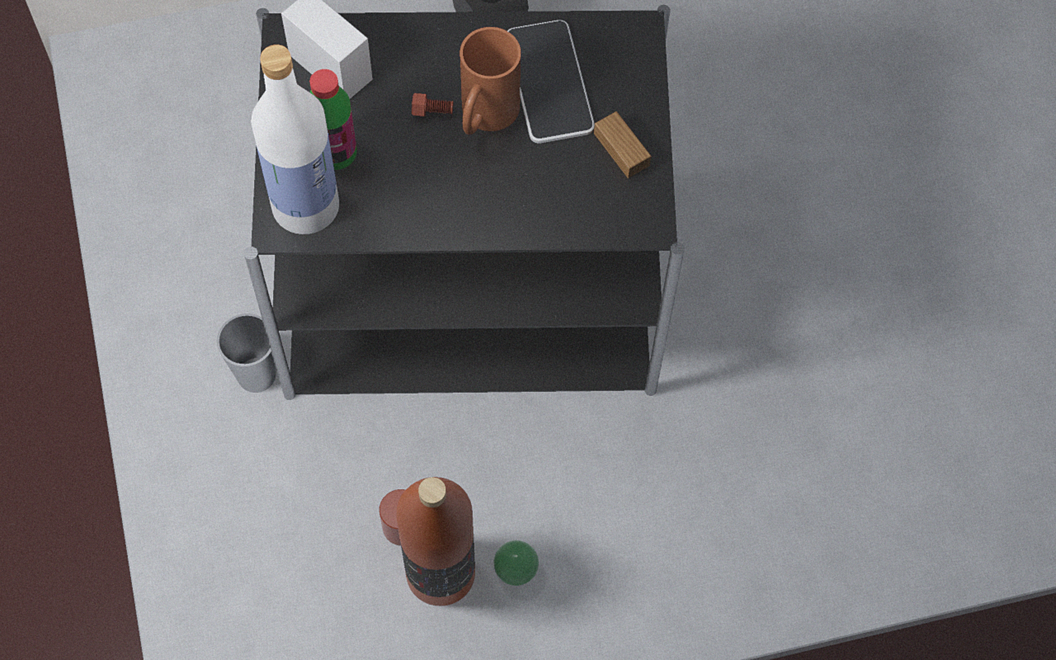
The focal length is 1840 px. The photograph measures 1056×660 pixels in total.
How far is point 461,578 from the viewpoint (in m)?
2.240

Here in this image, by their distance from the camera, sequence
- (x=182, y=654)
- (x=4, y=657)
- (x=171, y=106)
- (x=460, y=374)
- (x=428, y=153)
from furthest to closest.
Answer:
(x=4, y=657) → (x=171, y=106) → (x=460, y=374) → (x=182, y=654) → (x=428, y=153)

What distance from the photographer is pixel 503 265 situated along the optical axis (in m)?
2.276

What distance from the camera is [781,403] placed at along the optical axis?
7.975 feet

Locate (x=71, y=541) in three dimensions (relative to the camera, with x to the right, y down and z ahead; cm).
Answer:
(-76.0, 35.2, 306.3)

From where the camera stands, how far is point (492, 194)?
2085 millimetres

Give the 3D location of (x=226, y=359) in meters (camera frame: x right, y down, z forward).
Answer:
(-0.381, 0.037, 2.323)

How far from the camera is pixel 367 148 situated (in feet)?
6.917

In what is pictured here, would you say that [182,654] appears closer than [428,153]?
No

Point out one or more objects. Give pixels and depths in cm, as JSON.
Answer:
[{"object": "mug", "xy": [490, 92], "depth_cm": 204.4}, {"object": "bottle", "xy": [437, 540], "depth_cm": 209.2}]

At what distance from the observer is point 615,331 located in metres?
2.466

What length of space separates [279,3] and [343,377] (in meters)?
0.605

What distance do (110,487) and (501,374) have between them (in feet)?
3.170

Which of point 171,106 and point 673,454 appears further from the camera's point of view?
point 171,106

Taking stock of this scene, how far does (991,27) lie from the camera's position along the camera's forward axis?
2.681 m

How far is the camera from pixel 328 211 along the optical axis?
204.3 centimetres

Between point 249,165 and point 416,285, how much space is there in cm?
43.4

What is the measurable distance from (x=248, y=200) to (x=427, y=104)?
1.700 ft
